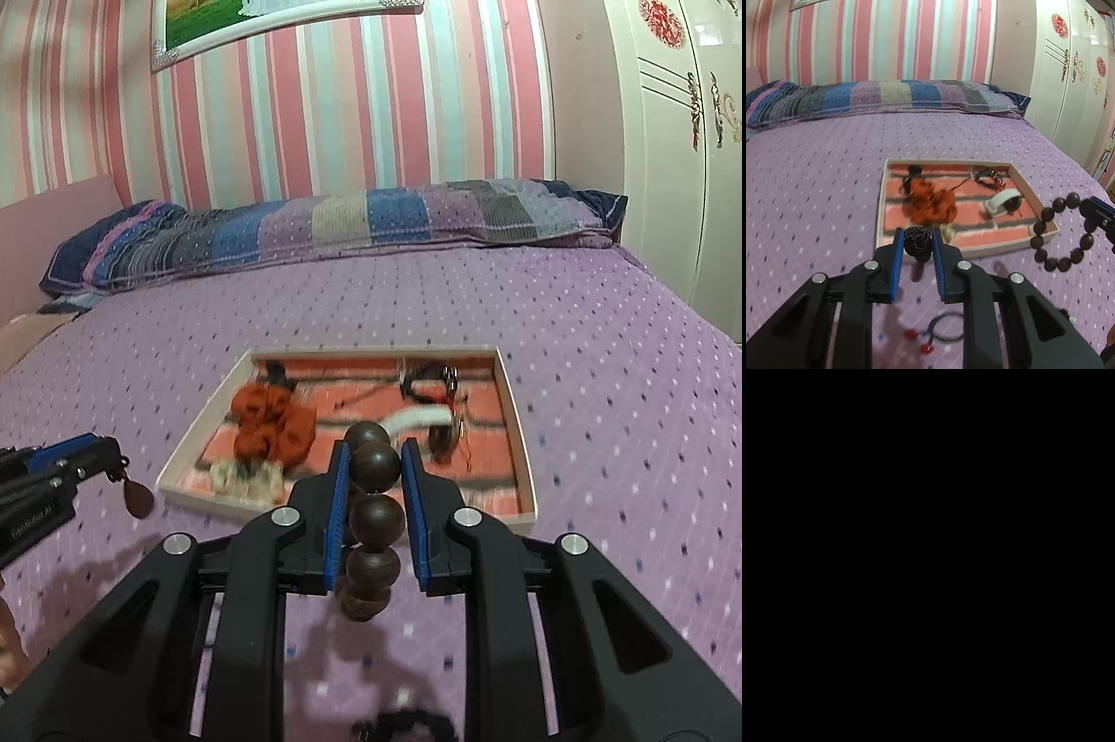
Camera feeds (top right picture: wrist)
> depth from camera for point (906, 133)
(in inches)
24.7 in
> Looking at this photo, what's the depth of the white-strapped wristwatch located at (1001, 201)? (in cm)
29.8 cm
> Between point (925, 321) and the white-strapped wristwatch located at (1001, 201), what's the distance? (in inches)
9.1 in
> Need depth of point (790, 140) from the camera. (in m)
0.537 m
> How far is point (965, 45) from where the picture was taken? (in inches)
46.1 in
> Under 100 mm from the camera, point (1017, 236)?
No
